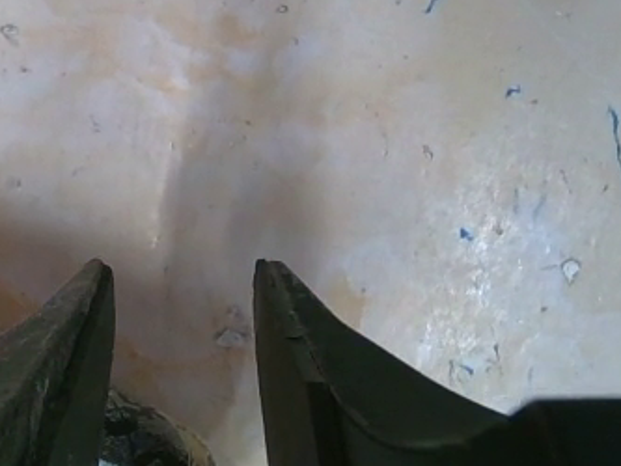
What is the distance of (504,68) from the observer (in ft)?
0.57

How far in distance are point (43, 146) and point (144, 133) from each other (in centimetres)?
2.7

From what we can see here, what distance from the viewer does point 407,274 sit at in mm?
186

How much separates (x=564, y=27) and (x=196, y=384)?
0.410 ft

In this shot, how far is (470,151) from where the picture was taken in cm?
17.9

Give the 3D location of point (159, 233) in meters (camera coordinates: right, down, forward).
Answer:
(-0.038, 0.000, 0.184)

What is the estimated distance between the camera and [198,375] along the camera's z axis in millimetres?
193

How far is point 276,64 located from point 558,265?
8.3 cm

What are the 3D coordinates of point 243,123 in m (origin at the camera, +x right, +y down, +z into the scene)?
(-0.016, -0.027, 0.177)

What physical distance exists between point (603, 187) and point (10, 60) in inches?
5.76

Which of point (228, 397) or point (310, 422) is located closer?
point (310, 422)

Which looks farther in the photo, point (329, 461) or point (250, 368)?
point (250, 368)

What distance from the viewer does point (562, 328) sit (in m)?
0.19

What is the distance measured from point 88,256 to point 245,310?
43 mm

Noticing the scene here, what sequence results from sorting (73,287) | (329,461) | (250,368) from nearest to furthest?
1. (329,461)
2. (73,287)
3. (250,368)

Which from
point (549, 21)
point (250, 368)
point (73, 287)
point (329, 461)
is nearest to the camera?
point (329, 461)

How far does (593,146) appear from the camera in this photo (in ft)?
0.58

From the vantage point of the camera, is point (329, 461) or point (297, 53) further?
point (297, 53)

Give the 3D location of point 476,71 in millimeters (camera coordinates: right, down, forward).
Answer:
(38, -38, 174)

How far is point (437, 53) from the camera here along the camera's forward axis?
0.567 feet

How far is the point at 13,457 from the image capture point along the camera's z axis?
65 mm

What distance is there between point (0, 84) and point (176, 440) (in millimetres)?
98

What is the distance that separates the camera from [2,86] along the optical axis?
0.572ft
